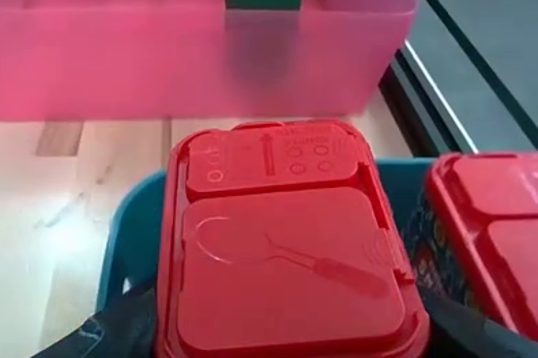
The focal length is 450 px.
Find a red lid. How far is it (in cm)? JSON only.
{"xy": [293, 320], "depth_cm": 7.2}
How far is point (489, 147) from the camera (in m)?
1.58
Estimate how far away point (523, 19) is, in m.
2.27
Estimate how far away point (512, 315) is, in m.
0.10
